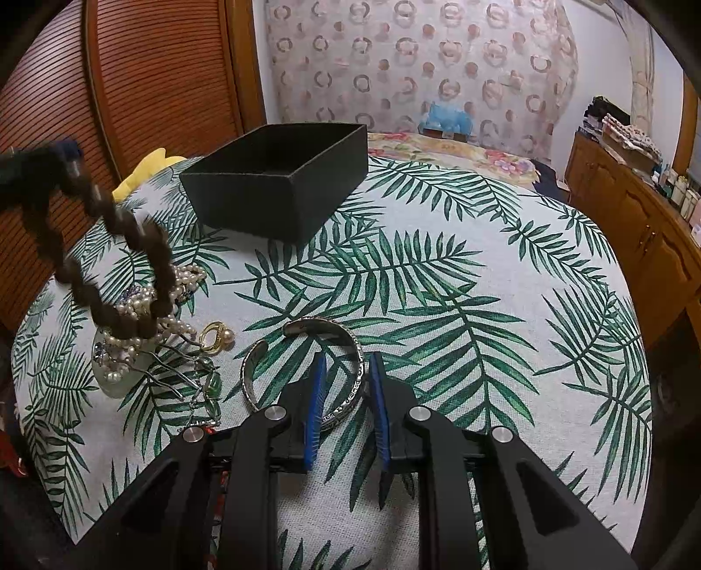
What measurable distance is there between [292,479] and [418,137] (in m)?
1.427

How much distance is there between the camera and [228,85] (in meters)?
0.923

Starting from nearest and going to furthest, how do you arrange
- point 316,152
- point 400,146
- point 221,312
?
point 221,312 → point 316,152 → point 400,146

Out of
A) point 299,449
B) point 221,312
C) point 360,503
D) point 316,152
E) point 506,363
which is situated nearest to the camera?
point 299,449

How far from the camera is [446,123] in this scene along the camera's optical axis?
1.509 meters

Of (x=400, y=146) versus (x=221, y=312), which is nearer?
(x=221, y=312)

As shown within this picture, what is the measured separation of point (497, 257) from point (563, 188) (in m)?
2.012

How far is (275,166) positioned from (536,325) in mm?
297

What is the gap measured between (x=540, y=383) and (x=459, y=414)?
0.052 metres

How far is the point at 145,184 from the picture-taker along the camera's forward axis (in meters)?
0.347

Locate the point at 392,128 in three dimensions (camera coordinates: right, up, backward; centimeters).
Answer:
(32.8, 127.1, -174.9)

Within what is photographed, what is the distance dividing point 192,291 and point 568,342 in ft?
0.834

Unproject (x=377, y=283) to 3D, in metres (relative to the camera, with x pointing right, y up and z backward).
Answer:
(0.018, 0.008, -0.165)

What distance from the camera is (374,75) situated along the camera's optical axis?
146.4 cm

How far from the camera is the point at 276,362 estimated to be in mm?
134

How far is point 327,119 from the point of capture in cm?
183.9

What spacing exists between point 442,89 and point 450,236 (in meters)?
1.937

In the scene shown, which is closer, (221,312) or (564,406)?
(564,406)

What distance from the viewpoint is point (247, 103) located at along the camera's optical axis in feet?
3.581

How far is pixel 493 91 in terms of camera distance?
1.248 meters

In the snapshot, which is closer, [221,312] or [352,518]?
[352,518]

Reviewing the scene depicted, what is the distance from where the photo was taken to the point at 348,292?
0.529 feet

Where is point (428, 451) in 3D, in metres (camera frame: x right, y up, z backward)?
(0.021, -0.042, -0.062)
